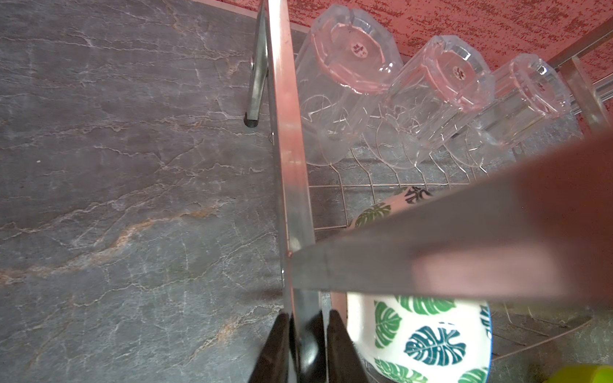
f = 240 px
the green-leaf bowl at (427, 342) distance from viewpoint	11.8 centimetres
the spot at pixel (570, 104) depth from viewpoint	23.8 centimetres
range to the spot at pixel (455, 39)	19.9 centimetres
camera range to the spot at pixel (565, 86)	24.4 centimetres
